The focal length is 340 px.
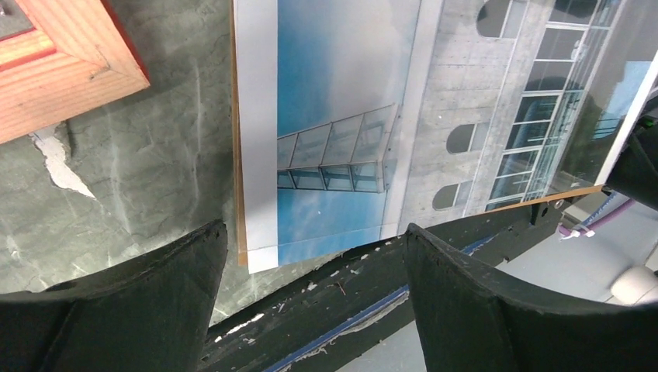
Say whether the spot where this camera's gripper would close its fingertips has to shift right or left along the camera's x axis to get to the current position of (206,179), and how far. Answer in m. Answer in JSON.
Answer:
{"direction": "left", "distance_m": 0.046}

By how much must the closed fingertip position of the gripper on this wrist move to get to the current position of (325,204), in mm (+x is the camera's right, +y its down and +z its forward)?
(5, -9, 13)

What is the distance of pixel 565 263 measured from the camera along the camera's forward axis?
41.5cm

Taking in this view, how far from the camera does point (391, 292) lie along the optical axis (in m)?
0.260

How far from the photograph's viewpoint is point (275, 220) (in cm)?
15.3

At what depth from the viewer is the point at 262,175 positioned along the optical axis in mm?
139

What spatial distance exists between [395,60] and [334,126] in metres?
0.038

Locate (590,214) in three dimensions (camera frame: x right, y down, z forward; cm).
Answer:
(28.4, 2.8, 35.8)

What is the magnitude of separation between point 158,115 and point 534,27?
0.180 meters

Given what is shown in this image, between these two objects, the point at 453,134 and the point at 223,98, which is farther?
the point at 453,134

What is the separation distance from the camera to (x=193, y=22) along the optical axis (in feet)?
0.363

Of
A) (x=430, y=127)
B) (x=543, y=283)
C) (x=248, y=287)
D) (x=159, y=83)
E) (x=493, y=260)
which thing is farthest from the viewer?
(x=543, y=283)

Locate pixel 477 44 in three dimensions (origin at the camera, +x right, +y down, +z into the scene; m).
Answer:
(0.070, -0.067, 0.156)

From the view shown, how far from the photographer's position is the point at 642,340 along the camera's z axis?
0.130 feet

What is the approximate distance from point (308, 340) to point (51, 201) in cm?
18.5

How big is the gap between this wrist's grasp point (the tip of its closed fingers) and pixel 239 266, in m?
0.055

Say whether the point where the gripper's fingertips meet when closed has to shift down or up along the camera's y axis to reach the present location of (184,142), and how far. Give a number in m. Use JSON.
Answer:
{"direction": "up", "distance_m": 0.035}

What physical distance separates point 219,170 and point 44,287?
85mm

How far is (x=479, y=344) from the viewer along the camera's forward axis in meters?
0.074

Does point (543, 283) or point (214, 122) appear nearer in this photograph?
point (214, 122)

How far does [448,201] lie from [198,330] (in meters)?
0.153

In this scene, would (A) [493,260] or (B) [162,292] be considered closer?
(B) [162,292]

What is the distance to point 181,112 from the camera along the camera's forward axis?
124 mm

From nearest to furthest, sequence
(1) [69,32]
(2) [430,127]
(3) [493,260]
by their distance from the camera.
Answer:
(1) [69,32] → (2) [430,127] → (3) [493,260]

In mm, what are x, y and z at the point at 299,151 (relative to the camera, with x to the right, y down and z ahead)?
(-12, -15, 141)

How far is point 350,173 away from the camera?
160mm

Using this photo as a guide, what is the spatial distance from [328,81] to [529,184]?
18.2 centimetres
